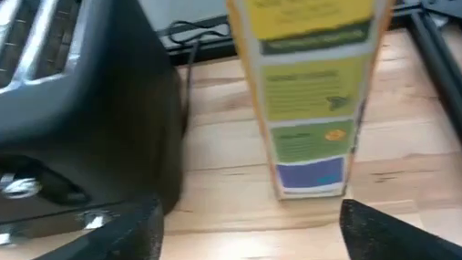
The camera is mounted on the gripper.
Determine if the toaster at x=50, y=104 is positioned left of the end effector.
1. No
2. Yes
2.

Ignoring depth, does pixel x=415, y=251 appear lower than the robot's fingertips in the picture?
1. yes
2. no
1.

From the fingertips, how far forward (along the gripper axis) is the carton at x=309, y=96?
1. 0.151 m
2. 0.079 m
2.

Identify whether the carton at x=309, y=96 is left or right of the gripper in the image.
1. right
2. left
1.

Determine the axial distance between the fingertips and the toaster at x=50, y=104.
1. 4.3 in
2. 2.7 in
1.

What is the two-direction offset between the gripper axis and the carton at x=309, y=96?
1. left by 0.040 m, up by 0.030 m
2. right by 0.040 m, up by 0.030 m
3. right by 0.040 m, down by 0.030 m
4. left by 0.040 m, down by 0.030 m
2.

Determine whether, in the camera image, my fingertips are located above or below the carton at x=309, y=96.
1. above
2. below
2.

